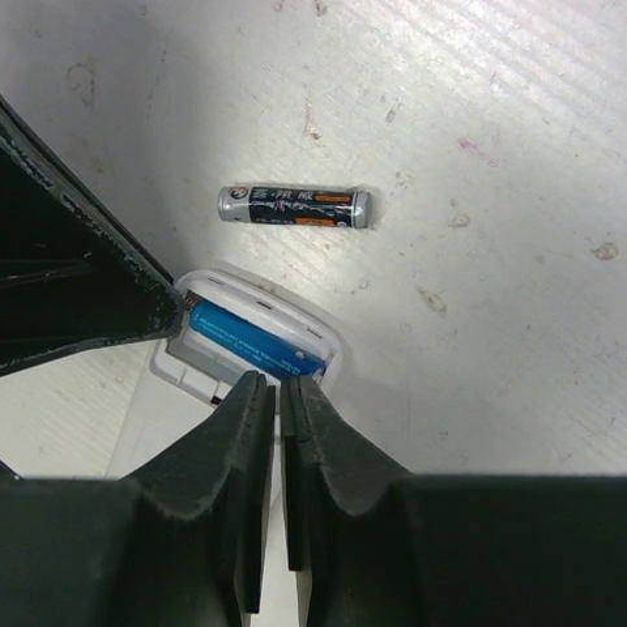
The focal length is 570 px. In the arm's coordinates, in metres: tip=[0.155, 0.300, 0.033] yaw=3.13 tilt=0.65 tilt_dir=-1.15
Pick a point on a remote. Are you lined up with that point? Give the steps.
Remote: at (260, 291)
Spot straight below the gripper: (289, 365)
Offset right in the image ≈ -0.012 m
Offset up in the image ≈ 0.018 m
Image right, in the arm's axes = (cos(yaw), sin(yaw)) = (cos(3.13), sin(3.13)) = (-1.000, 0.012)
Image up, in the arm's axes = (-sin(yaw), cos(yaw)) = (-0.012, -1.000)
Move = offset right · image right + offset up · image up = -0.012 · (-1.000, 0.012) + 0.018 · (-0.012, -1.000) = (0.012, -0.018) m
New position = tip + move = (0.155, 0.300) + (0.012, -0.018) = (0.167, 0.282) m
Length of the move = √(0.012² + (-0.018)²) = 0.022 m
Lined up (within 0.02 m)? 0.022 ≥ 0.02, so no
